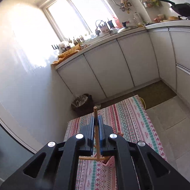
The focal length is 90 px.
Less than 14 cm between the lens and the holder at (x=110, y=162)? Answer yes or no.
no
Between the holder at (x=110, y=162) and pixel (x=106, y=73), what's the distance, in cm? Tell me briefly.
They're about 90.3 cm apart.
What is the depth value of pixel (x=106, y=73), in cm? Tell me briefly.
I'd estimate 101.9 cm.
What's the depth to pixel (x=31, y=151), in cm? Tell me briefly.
It's about 32.3 cm away.
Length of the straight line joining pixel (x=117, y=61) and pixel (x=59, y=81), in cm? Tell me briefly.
My estimate is 70.6 cm.
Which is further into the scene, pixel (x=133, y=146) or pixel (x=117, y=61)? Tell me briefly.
It would be pixel (x=117, y=61).
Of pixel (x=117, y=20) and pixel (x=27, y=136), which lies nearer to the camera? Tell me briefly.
I'd say pixel (x=27, y=136).
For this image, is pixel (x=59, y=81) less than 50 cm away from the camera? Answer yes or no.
no
